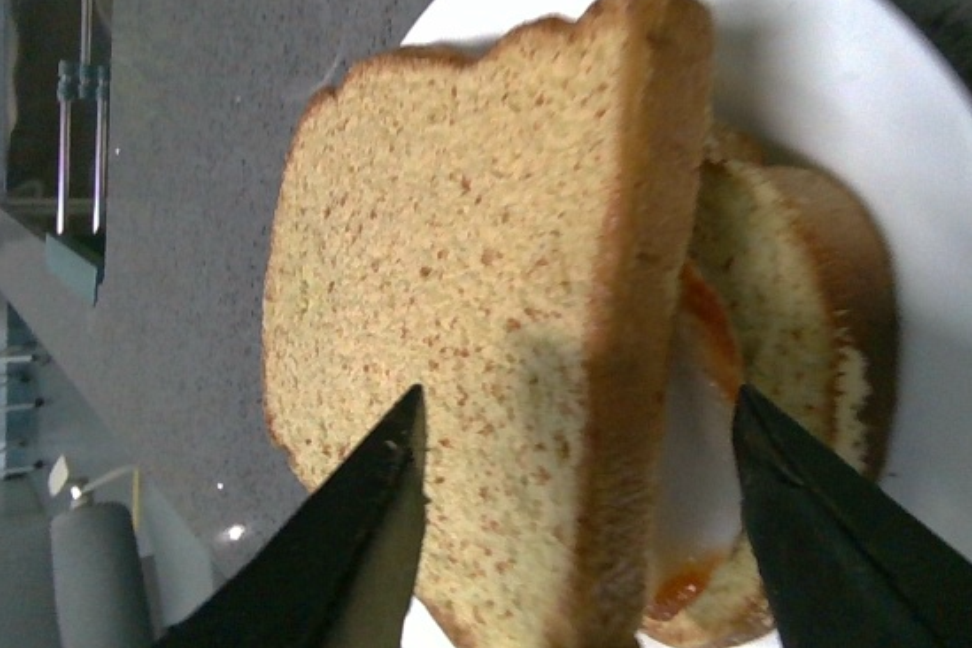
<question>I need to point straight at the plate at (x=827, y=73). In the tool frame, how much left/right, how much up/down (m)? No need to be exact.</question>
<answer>right: 0.05 m, up: 0.04 m</answer>
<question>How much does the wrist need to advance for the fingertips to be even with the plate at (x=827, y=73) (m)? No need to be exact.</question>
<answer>0.04 m</answer>
